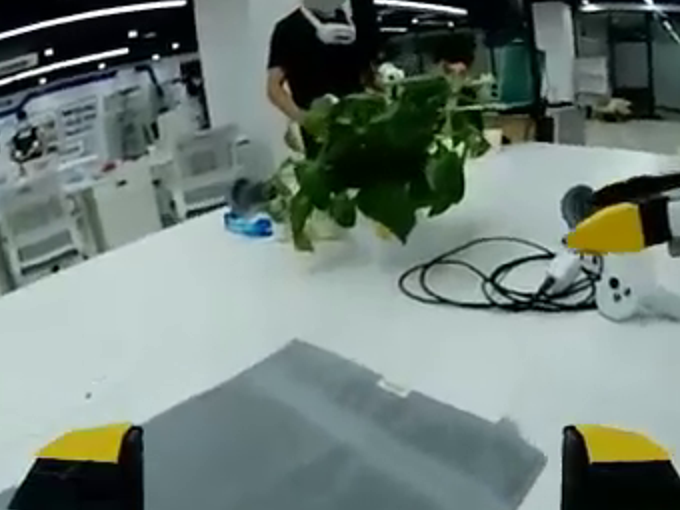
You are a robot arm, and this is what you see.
> Need to know if the spot at pixel [237, 231] is further from the camera than the spot at pixel [529, 149].
no
> For this image, is the spot at pixel [197, 341] less than 300 mm away from the camera?
no
> Please report the distance between the lens and the spot at pixel [635, 367]. A rough figure will do.
378 mm
> Please determine how far apart the spot at pixel [635, 367] and the spot at pixel [245, 385] are. A rough figure will do.
450 mm
> From the camera's point of view, which is nearer: the spot at pixel [235, 37] or the spot at pixel [237, 275]?
the spot at pixel [237, 275]
> What distance is the spot at pixel [245, 385] from the camera at? A rough figure will do.
473 mm
